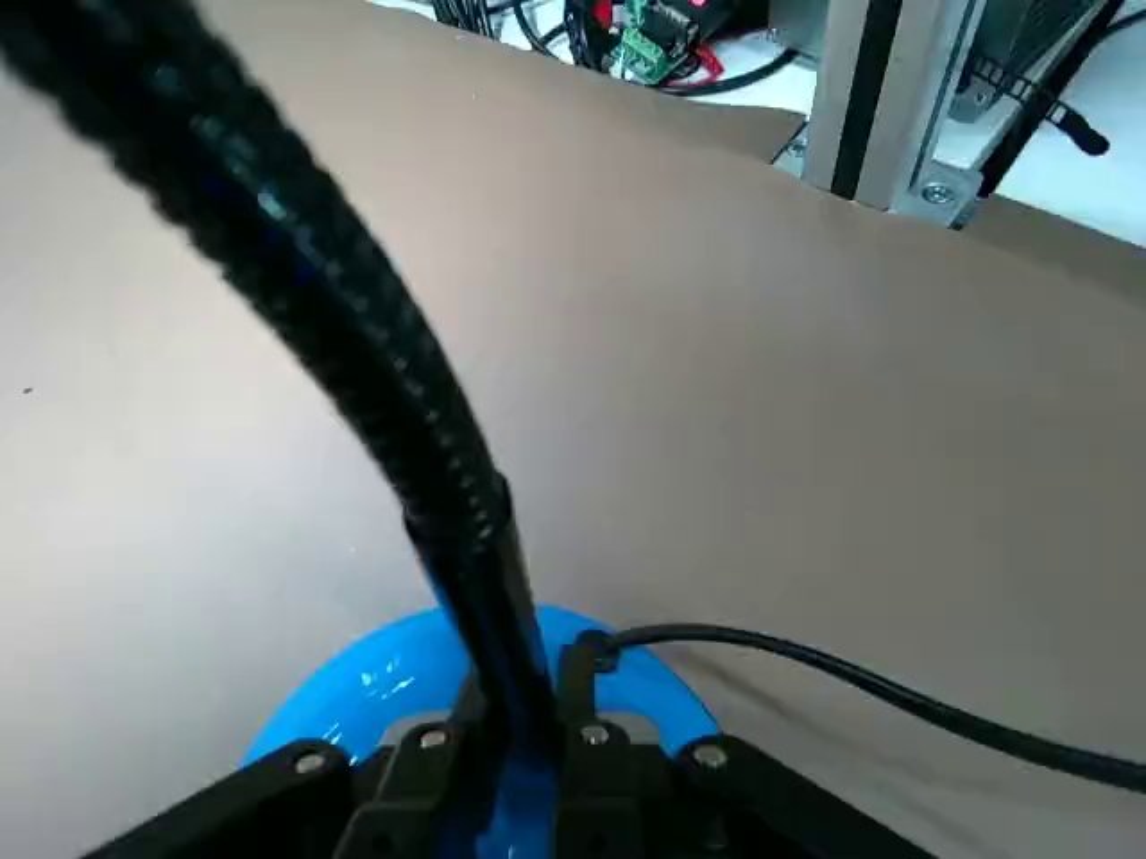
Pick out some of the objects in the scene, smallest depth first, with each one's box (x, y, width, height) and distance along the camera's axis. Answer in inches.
blue plate: [244, 607, 476, 252], 7.0 in
green circuit board: [614, 0, 66, 86], 13.5 in

